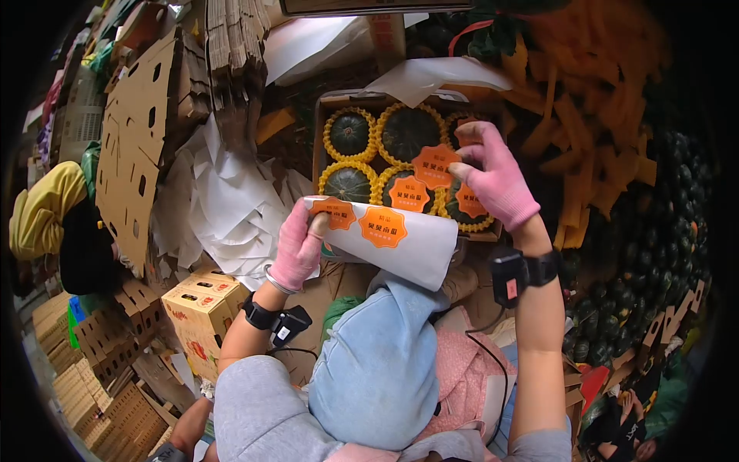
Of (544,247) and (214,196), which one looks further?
(214,196)

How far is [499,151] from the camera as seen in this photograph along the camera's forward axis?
214 millimetres

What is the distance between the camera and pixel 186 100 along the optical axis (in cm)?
37.2

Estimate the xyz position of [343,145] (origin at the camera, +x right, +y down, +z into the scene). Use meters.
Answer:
(-0.035, -0.144, 0.366)

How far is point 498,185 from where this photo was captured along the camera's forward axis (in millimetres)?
214

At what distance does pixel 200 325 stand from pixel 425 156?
0.575 metres

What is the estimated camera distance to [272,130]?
49.6 centimetres

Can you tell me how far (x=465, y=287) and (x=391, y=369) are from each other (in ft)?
1.225

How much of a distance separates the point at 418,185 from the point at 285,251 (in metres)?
0.215

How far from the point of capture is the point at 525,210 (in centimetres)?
20.4

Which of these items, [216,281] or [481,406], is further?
[216,281]

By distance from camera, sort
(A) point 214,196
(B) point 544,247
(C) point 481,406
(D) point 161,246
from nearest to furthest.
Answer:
(B) point 544,247 → (C) point 481,406 → (A) point 214,196 → (D) point 161,246

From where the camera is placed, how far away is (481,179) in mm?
228

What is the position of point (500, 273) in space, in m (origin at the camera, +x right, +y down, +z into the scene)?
(0.148, 0.043, 0.225)

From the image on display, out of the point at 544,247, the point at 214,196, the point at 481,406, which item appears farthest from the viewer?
the point at 214,196

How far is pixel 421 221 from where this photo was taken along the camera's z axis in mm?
295

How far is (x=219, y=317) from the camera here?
44.2 cm

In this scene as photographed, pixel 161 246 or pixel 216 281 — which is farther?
pixel 161 246

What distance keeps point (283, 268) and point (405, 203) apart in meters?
0.202

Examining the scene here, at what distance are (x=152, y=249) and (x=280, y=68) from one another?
887 mm

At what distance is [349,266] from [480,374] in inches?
16.12

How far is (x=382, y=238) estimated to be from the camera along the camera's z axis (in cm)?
30.2

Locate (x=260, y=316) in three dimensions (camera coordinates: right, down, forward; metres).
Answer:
(-0.149, 0.119, 0.301)
